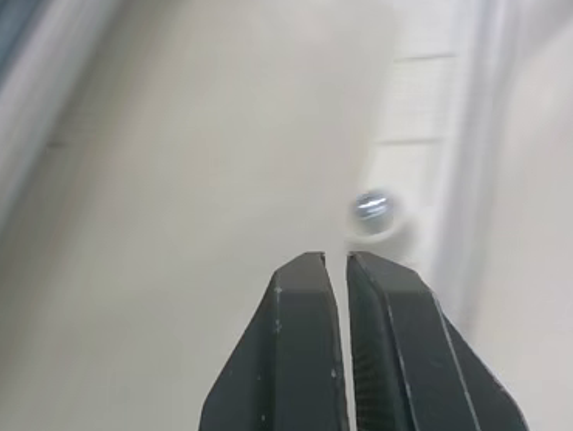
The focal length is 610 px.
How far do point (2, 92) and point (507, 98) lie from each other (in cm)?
16.9

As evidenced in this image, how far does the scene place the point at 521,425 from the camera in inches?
2.47

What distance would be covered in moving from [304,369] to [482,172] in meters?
0.142

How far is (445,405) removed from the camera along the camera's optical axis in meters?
0.062

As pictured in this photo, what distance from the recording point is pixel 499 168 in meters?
0.192

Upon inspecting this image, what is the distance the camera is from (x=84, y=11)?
228 millimetres

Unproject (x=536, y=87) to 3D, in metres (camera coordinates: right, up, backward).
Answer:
(0.085, 0.043, -0.207)

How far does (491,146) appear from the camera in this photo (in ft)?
0.644

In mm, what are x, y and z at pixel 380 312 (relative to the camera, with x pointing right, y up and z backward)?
(11, -12, -75)

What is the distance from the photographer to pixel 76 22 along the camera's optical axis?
225 millimetres

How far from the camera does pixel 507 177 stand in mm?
190

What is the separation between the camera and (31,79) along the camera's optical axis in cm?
20.8

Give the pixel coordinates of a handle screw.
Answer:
(372,211)

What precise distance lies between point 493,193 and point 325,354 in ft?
0.444
